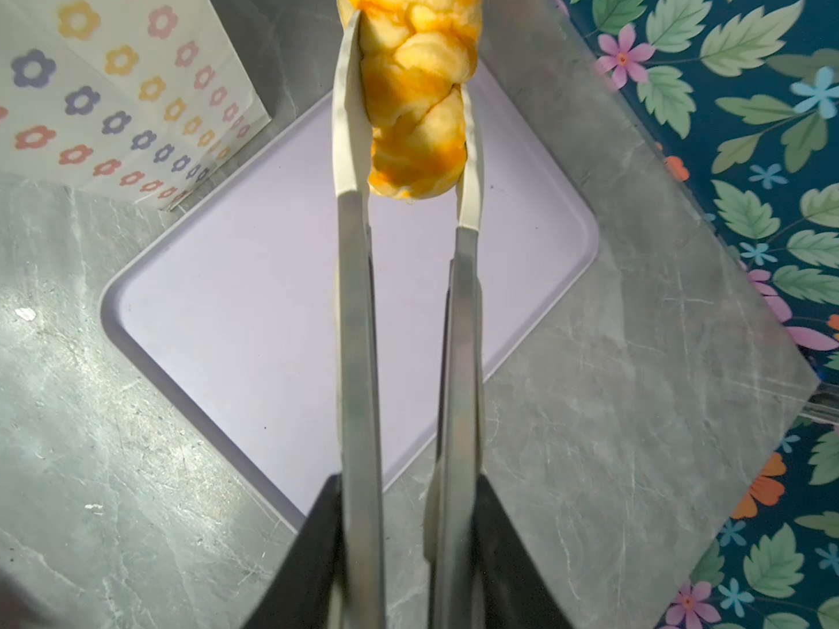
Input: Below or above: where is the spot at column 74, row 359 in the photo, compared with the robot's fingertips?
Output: above
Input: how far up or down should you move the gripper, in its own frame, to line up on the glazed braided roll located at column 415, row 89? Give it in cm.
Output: up by 8.0 cm
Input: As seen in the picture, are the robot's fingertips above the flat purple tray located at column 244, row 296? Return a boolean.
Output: false
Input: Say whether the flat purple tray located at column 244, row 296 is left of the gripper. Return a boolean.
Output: true
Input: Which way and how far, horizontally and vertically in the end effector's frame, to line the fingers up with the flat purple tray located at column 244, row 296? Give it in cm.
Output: left by 12.9 cm / down by 7.4 cm
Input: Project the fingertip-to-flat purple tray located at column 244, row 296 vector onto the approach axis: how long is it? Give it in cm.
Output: 21.9 cm
